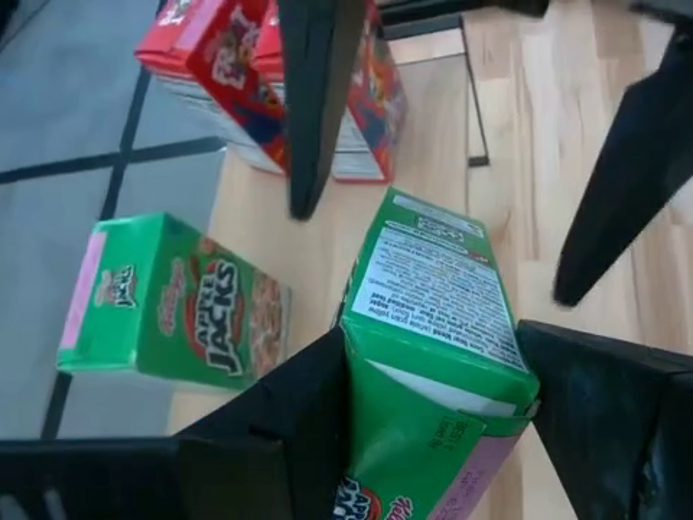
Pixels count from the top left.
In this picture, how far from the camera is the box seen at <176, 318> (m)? 0.217 m
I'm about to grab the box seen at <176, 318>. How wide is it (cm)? 7.4 cm
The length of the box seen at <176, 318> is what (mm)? 123 mm
